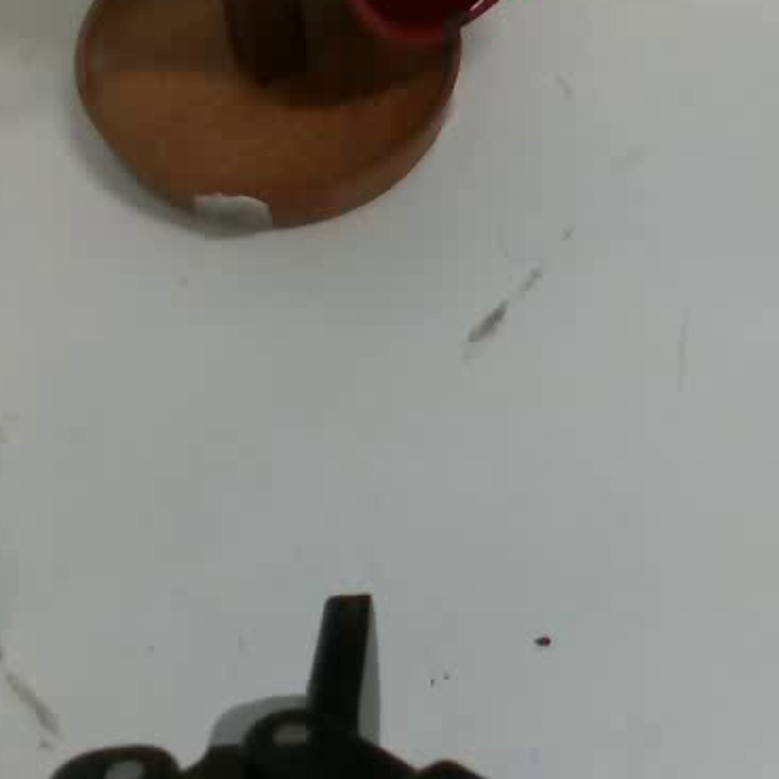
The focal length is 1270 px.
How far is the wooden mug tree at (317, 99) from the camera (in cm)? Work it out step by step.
Actual span ≈ 13.8 cm
Edge pixels: (83, 99), (448, 99)
Span in the image = 448 − 83 = 365 px
Depth = focal length × actual span ÷ span in the image = 1270 × 13.8 ÷ 365 = 48.0 cm
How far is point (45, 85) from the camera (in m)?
0.51
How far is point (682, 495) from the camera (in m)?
0.44
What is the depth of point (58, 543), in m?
0.43
